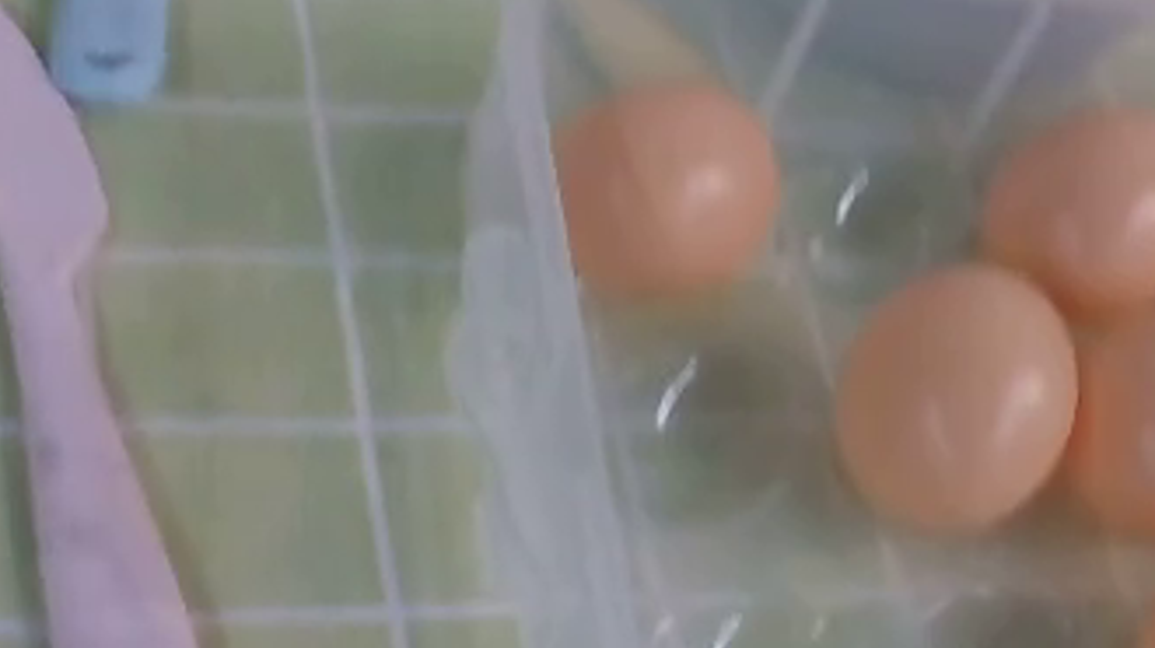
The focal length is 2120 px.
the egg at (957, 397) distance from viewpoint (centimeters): 36.4
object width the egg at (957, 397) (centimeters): 4.1
